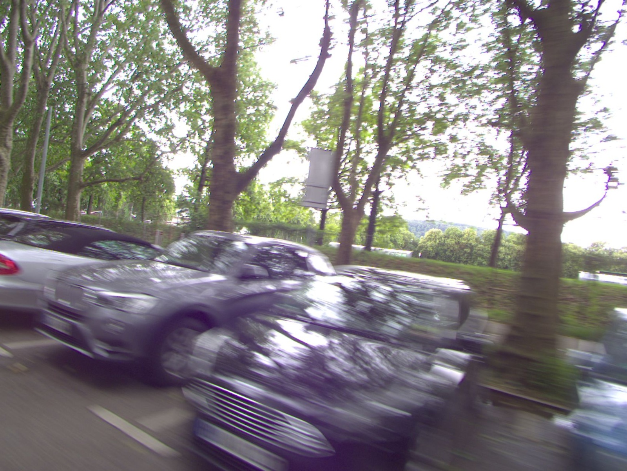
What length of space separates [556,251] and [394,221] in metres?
18.4

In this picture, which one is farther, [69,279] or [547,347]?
[547,347]

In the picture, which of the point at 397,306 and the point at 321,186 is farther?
the point at 321,186

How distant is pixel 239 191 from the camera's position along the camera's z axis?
31.3ft

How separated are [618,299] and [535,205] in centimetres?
1225

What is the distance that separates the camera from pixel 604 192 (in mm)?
13185

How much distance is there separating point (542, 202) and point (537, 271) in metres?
1.01

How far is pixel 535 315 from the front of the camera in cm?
589

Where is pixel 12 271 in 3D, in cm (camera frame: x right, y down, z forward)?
(-377, 43, 470)

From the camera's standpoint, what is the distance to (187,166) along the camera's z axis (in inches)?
1674

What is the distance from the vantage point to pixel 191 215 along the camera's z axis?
2134 centimetres

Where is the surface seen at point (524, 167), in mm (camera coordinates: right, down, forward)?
(3320, -1024, 6250)

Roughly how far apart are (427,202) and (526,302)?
20.2 m

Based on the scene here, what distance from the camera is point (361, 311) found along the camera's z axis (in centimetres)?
445

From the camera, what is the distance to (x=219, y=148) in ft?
30.5

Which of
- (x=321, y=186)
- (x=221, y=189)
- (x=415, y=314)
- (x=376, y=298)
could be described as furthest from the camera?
(x=221, y=189)

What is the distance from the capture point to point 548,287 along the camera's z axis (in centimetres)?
585

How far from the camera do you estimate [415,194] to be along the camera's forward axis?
26544 millimetres

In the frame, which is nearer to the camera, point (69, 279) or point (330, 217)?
point (69, 279)

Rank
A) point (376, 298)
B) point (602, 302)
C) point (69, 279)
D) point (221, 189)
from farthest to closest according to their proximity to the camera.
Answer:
1. point (602, 302)
2. point (221, 189)
3. point (376, 298)
4. point (69, 279)

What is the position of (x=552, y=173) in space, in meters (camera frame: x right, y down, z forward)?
(3.63, -0.90, 6.04)

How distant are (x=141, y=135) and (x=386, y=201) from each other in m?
20.1

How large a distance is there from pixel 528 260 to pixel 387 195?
2344 centimetres
